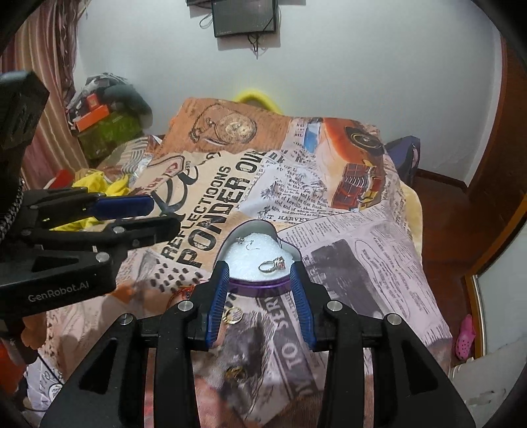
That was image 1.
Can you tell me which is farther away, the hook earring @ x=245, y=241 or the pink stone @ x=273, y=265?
That would be the hook earring.
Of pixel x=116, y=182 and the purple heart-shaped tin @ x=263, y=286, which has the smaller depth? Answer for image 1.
Going with the purple heart-shaped tin @ x=263, y=286.
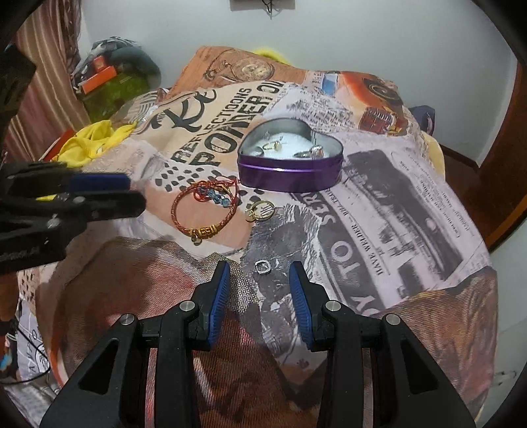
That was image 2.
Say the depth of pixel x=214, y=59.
20.2 inches from the camera.
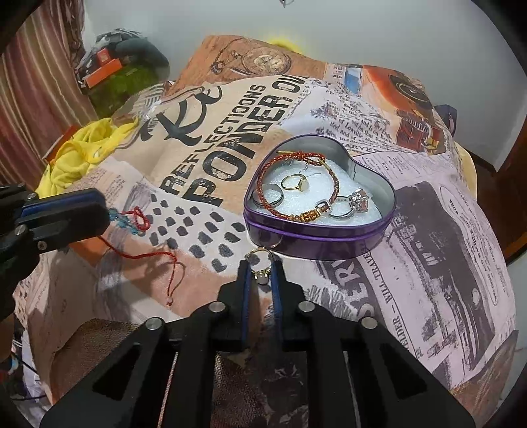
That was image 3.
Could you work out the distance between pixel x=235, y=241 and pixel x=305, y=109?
roughly 7.3 inches
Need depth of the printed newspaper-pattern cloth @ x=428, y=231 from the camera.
Maybe 4.8 inches.
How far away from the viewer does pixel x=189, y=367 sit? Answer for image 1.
Looks like 1.9 inches.
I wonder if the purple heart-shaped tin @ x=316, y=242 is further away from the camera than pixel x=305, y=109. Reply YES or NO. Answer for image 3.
NO.
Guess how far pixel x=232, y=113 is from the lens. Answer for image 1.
The camera is 24.3 inches from pixel x=232, y=113.
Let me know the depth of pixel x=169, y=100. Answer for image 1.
Roughly 53.0 inches.
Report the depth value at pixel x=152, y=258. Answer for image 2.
Looks like 5.5 inches.
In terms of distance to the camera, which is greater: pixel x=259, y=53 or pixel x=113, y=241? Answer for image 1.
Pixel x=259, y=53, by depth.
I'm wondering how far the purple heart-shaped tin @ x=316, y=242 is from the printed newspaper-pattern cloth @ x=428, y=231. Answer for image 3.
~4.1 inches
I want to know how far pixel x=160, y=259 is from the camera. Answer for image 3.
It's 5.2 inches away.
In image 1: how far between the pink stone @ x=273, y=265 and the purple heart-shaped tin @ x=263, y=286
Around 1.2 inches.
